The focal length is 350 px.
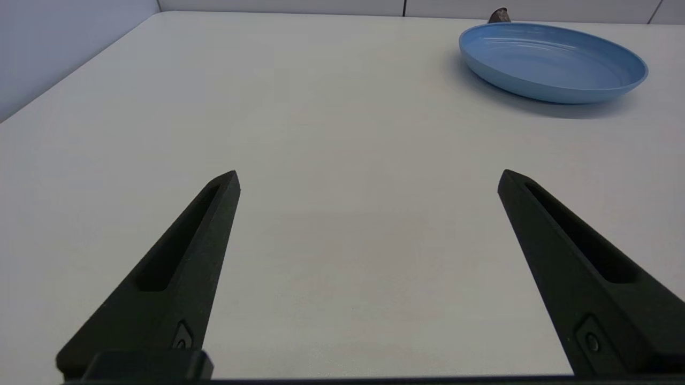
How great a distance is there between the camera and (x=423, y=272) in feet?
0.65

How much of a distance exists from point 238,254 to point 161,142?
0.15 meters

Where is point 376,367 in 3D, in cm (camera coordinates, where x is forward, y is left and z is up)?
(15.8, -1.3, -7.8)

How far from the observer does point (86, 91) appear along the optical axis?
35.2cm

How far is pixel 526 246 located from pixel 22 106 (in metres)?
0.44

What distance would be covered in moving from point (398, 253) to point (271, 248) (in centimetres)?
7.6

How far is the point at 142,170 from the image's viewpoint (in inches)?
10.20

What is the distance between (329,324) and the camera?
17.3 cm

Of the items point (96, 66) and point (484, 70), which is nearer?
point (484, 70)

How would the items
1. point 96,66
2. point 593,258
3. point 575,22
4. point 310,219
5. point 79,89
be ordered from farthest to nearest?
point 575,22 → point 96,66 → point 79,89 → point 310,219 → point 593,258

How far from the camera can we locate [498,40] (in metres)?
0.45

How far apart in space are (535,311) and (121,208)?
26.1cm

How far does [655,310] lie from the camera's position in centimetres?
6.7

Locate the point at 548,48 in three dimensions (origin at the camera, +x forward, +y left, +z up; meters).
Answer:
(0.445, -0.261, 0.193)

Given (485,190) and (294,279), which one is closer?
(294,279)

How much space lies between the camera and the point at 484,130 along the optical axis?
311 millimetres

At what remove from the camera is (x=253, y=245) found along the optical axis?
209 millimetres

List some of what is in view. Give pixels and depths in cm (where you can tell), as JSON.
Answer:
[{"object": "capsule", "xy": [499, 15]}, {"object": "plate", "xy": [551, 93], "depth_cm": 33.0}]
